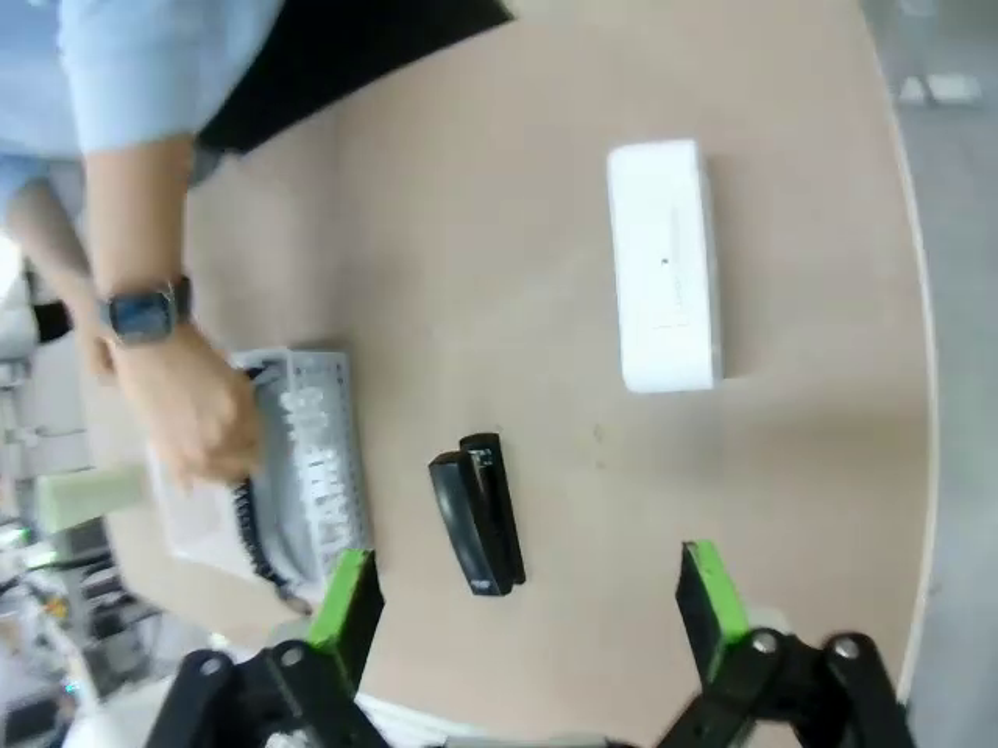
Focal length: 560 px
true distance the stapler @ (479,515) to the box @ (666,289): 20 cm
the box width (real): 5 cm
lens-to-stapler distance: 39 cm
